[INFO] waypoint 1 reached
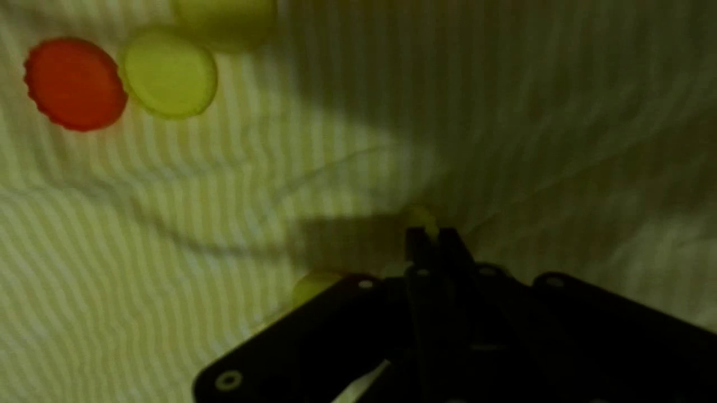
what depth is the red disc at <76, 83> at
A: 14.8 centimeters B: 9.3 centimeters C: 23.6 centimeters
A
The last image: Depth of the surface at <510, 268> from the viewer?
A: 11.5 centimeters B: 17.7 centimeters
B
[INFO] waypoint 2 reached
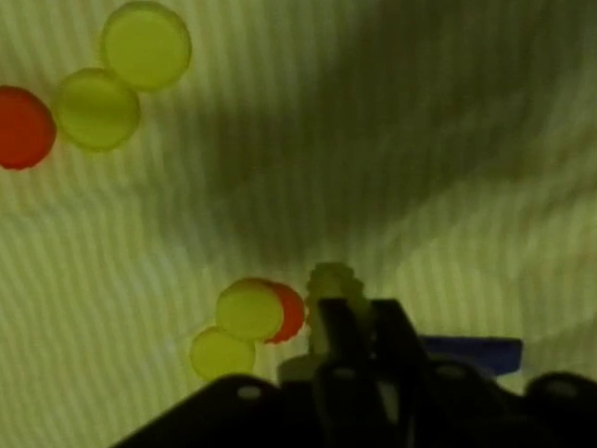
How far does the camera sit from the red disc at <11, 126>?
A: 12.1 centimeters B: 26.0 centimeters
B
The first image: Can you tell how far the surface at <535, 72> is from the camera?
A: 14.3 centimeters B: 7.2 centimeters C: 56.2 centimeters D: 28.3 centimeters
A
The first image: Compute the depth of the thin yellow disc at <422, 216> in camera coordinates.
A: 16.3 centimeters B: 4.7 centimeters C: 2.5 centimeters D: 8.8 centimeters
A
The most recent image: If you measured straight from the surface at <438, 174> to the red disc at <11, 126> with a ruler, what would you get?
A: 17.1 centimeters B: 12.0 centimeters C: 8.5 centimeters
A
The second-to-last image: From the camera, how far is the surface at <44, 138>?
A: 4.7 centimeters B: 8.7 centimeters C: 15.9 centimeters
C
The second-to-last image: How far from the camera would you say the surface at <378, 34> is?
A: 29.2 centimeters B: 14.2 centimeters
B
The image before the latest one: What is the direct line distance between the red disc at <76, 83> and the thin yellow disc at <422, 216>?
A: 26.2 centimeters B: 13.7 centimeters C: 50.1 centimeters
B
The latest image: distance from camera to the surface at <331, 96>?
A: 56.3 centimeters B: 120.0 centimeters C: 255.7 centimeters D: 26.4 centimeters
D
